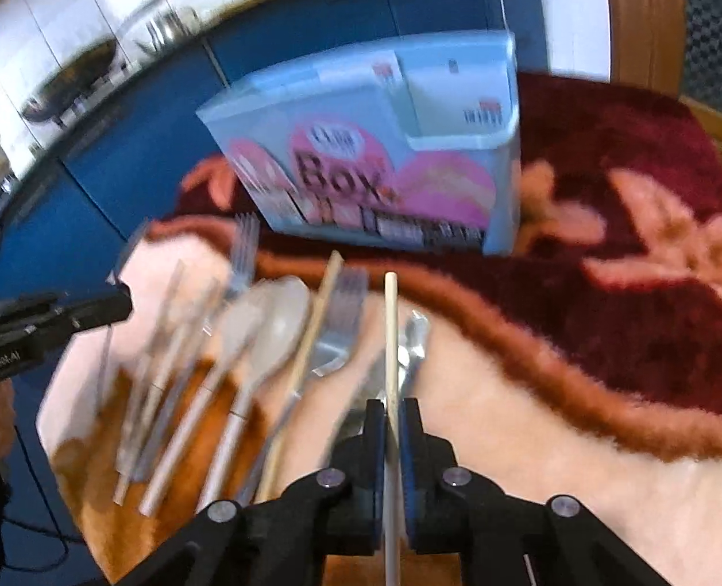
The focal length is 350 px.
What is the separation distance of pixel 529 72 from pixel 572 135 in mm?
168

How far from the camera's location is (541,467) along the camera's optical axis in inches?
4.36

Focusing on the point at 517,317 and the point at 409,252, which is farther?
the point at 409,252

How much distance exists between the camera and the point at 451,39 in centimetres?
14.8

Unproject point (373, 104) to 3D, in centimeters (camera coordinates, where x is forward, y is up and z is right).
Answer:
(13.7, 8.2, 0.4)

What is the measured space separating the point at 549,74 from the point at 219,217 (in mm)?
397

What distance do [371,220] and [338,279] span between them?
0.039m

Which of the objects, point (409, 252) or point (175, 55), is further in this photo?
point (175, 55)

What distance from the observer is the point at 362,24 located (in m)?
0.692

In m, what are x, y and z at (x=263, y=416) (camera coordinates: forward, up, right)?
(0.166, -0.062, -0.050)

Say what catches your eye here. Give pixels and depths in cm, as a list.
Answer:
- blue box [386, 151]: 15.7 cm
- blanket [587, 438]: 11.0 cm
- chopstick [392, 357]: 12.8 cm

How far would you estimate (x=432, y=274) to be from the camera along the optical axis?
0.609ft

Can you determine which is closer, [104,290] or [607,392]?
[607,392]

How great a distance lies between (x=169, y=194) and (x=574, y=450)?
828mm

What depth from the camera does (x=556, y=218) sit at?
0.195 meters

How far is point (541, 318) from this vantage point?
0.149 metres

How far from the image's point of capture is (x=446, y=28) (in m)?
0.812

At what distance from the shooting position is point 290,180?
0.671ft
